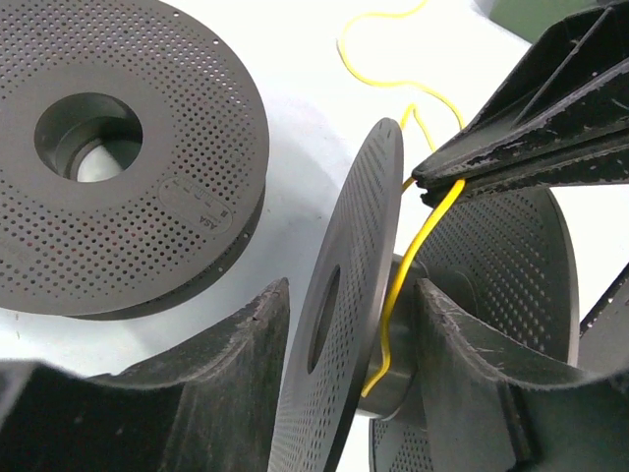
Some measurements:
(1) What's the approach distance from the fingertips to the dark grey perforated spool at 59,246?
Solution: around 5.4 cm
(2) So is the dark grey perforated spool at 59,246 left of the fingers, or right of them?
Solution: left
